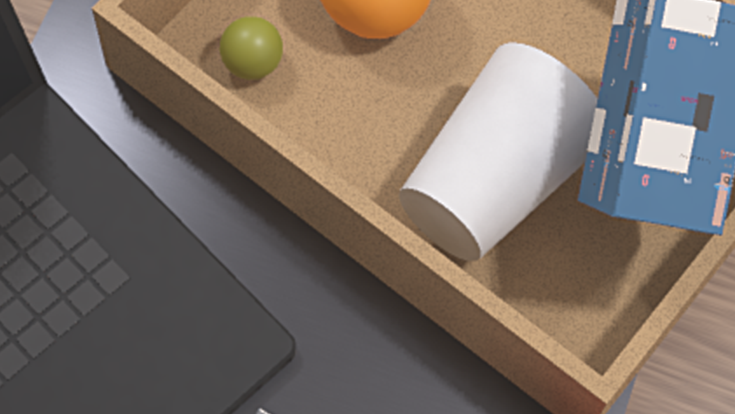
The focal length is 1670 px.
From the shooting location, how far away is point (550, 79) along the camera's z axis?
3.174 feet

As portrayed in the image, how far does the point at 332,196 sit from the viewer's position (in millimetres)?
955

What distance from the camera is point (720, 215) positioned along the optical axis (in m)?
0.90

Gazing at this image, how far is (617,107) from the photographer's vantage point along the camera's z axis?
3.043 feet

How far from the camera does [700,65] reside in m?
0.89
